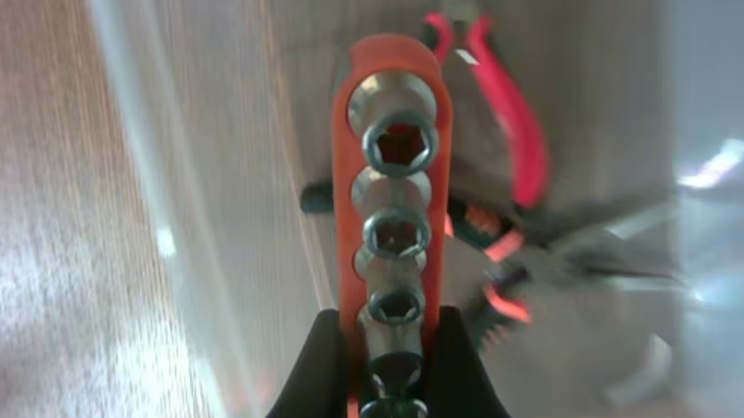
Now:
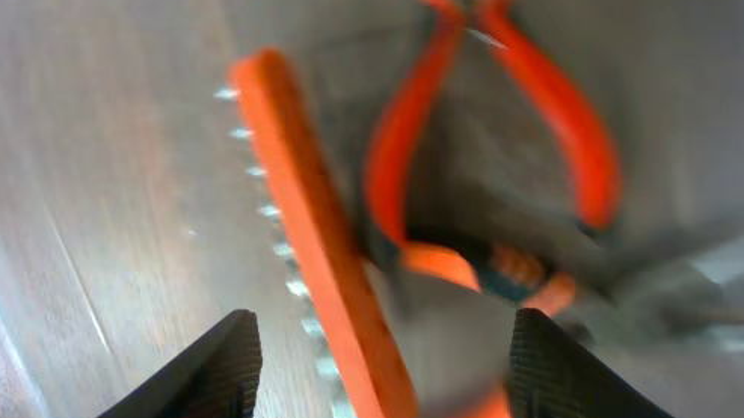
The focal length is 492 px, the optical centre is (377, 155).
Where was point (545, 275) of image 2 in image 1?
[503, 229]
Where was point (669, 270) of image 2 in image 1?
[587, 233]
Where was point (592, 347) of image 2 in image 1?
[528, 287]
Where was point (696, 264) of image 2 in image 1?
[606, 229]
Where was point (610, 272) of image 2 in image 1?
[546, 232]
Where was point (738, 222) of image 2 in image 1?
[636, 200]
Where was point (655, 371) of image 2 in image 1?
[572, 308]
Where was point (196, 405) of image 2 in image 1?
on the gripper
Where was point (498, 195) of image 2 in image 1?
[471, 170]
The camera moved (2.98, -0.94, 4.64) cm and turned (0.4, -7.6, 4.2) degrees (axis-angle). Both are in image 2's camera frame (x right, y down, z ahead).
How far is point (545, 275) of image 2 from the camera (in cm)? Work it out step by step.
In image 1: (503, 229)
Lens distortion: small
Corrected for the turn = (503, 229) rotated by (-0.4, 7.6, -4.2) degrees = (581, 224)
Shift in y = 224 - 275 = -51 px
Pixels from centre = 224 - 155 = 69 px
Depth = (focal length * move down - pixels from centre * move ahead) / shift = (492 * (-0.94) - 69 * 4.64) / (-51) = (-462.48 - 320.16) / (-51) = -782.64 / (-51) = 15.3 cm
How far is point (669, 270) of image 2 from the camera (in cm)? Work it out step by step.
In image 1: (587, 233)
Lens distortion: small
Corrected for the turn = (587, 233) rotated by (-0.4, 7.6, -4.2) degrees = (675, 223)
Shift in y = 223 - 270 = -47 px
Pixels from centre = 223 - 155 = 68 px
Depth = (focal length * move down - pixels from centre * move ahead) / shift = (492 * (-0.94) - 68 * 4.64) / (-47) = (-462.48 - 315.52) / (-47) = -778 / (-47) = 16.6 cm
